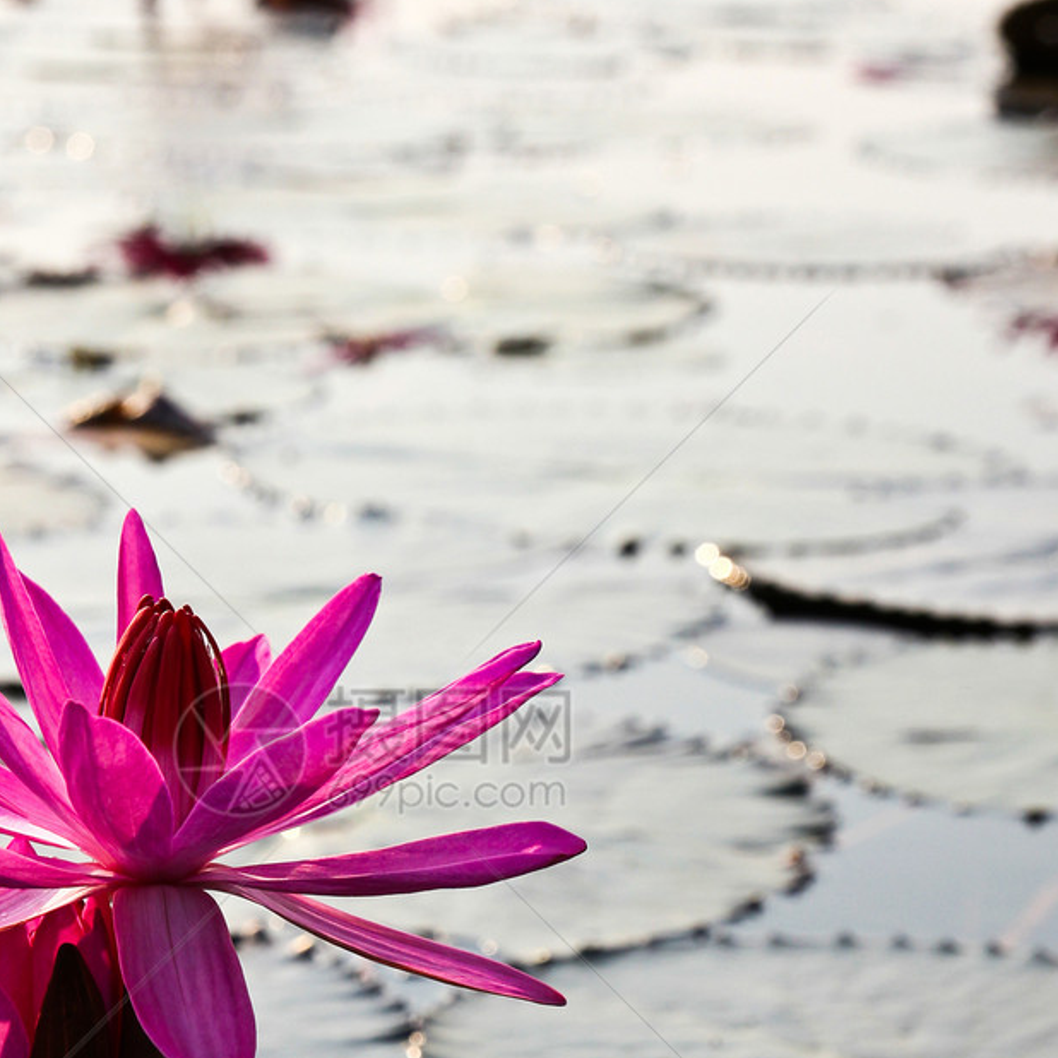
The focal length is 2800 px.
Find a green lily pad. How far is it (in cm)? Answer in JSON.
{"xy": [610, 817], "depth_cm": 80.4}
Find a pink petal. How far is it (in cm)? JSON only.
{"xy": [415, 865], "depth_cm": 48.0}
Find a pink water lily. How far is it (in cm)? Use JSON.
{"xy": [161, 793], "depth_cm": 47.2}
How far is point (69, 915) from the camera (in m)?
0.48
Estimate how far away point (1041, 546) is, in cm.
98.4
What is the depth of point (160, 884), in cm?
48.3
